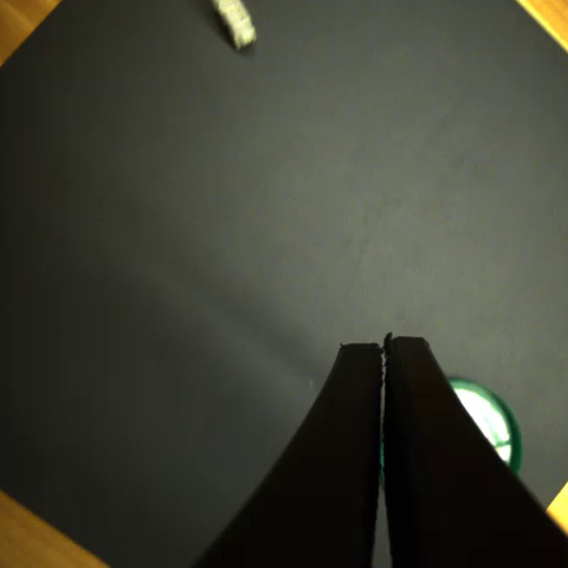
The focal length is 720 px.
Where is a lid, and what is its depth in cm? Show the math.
Location: (494, 419)
Opposite edges: (468, 380), (521, 457)
Apparent size = √((521 − 468)² + (457 − 380)²) = 93 px
Actual size ≈ 4.8 cm
Distance = focal length × actual size / apparent size = 720 × 4.8 / 93 = 37.2 cm
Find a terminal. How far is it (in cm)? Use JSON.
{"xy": [237, 20], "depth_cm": 31.4}
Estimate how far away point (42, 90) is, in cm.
31.4
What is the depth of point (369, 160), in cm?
33.6
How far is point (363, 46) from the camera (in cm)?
33.2
